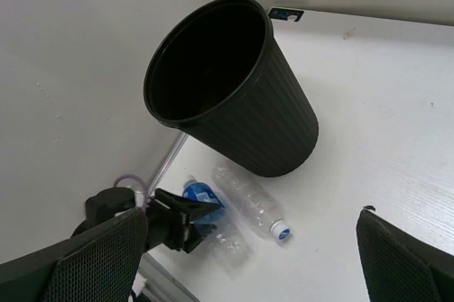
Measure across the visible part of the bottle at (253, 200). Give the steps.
True span: about 6.6 cm
Endpoints: (240, 211), (264, 191)
Span in the image = sqrt((264 - 240)^2 + (211 - 191)^2) = 31 px
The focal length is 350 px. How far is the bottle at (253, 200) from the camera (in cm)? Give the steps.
Distance = focal length * true span / span in the image = 350 * 6.6 / 31 = 74.5 cm
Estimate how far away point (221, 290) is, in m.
0.679
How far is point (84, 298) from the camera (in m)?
0.099
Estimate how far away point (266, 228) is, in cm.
68.4
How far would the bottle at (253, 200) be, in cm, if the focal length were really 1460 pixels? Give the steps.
Distance = focal length * true span / span in the image = 1460 * 6.6 / 31 = 310.8 cm
